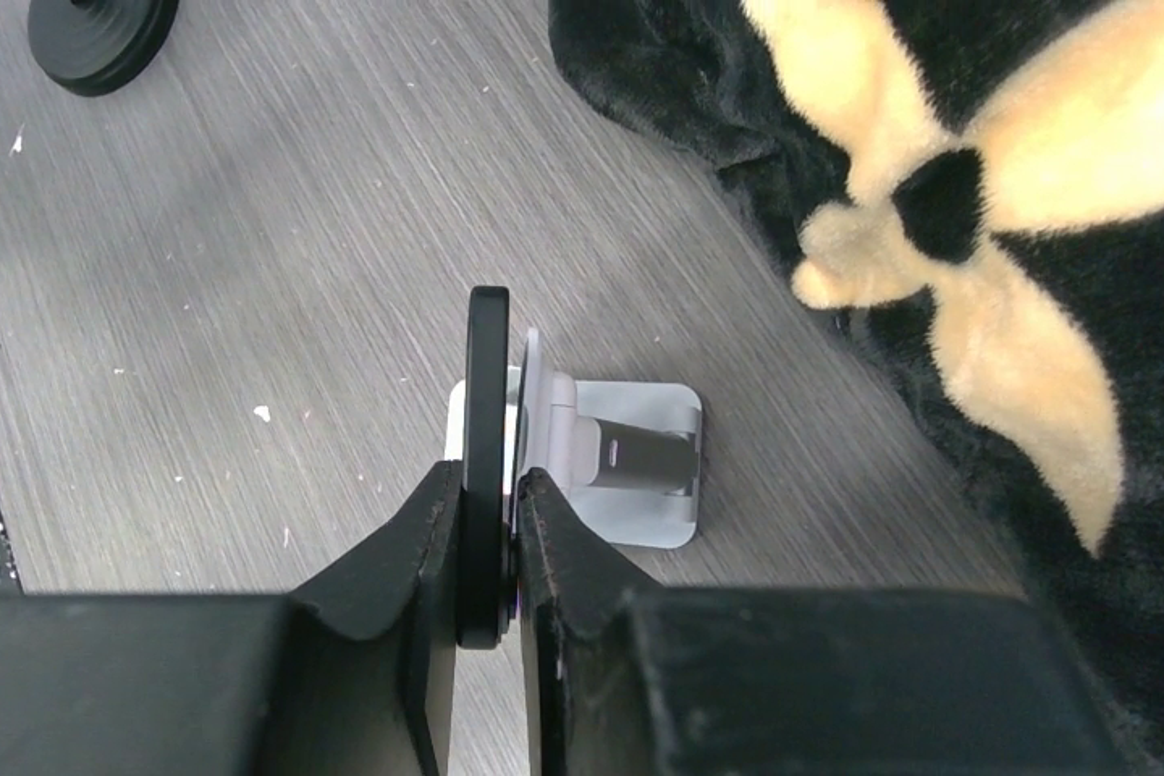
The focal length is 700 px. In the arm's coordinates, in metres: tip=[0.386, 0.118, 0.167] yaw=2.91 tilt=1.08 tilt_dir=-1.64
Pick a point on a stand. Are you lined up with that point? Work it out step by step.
Stand: pixel (611, 440)
Going straight down, the gripper lands at: (600, 501)
Gap right in the image ≈ 0.015 m
Gap up in the image ≈ 0.018 m
Image right, in the arm's axes = (cos(yaw), sin(yaw)) = (cos(2.91), sin(2.91)) = (-0.973, 0.230)
Image up, in the arm's axes = (-sin(yaw), cos(yaw)) = (-0.230, -0.973)
Move = gap right × image right + gap up × image up = 0.015 × (-0.973, 0.230) + 0.018 × (-0.230, -0.973) = (-0.019, -0.014) m
New position = tip + move = (0.386, 0.118) + (-0.019, -0.014) = (0.367, 0.104) m
Length of the move = √((-0.019)² + (-0.014)²) = 0.024 m
Lined up (within 0.02 m)? 0.024 ≥ 0.02, so no
